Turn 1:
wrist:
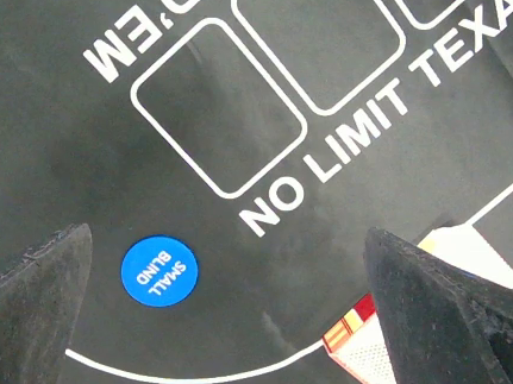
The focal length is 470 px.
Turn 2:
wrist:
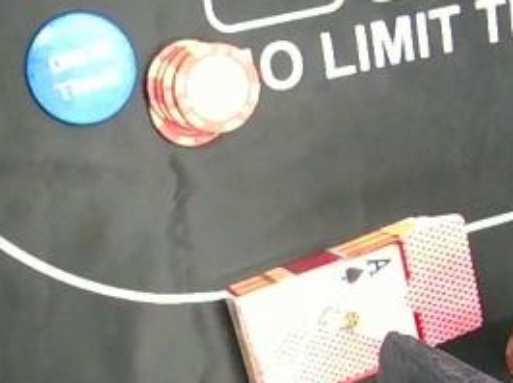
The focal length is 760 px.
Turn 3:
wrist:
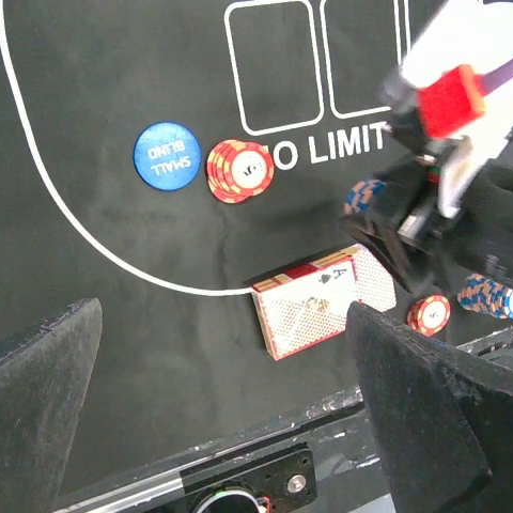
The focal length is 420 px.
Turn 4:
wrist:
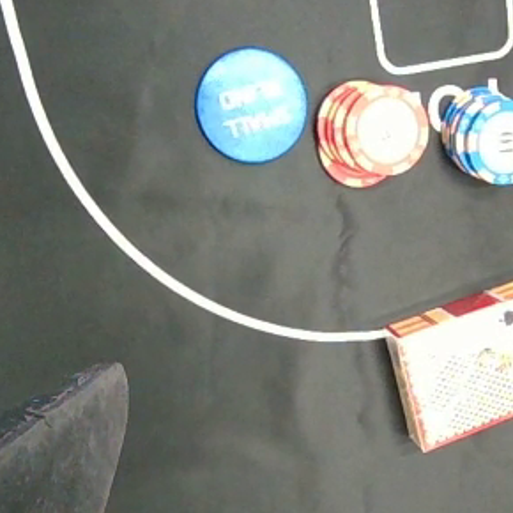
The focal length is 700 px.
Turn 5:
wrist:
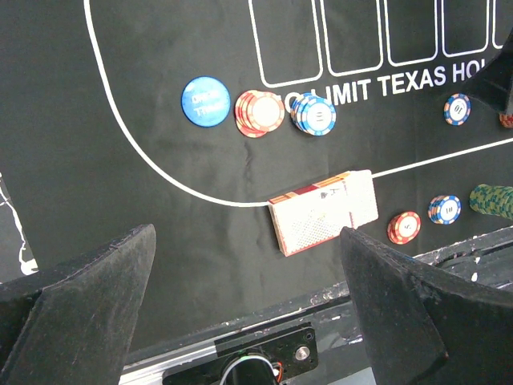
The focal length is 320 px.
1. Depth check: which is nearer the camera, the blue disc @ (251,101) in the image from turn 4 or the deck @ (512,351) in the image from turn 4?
blue disc
